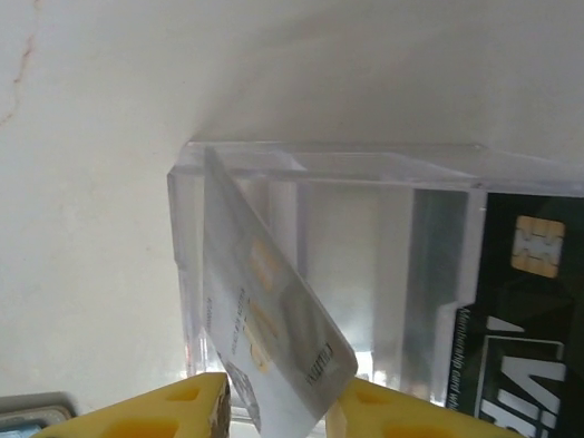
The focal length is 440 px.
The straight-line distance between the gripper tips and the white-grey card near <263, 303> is 20mm.
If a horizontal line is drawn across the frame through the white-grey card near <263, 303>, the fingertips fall below it.
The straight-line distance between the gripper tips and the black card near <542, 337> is 53mm.
